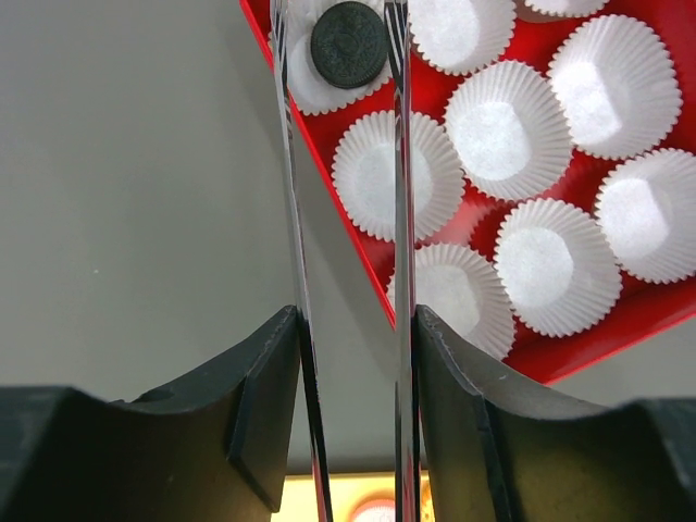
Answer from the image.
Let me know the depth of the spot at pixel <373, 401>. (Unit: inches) around 10.5 inches
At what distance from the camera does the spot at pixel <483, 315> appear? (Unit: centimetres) around 25.7 centimetres
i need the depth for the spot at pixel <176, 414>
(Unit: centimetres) around 5.1 centimetres
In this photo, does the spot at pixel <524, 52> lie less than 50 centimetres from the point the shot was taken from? yes
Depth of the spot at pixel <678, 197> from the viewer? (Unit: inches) around 9.9 inches
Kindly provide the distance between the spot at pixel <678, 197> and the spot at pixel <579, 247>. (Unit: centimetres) around 6.5 centimetres
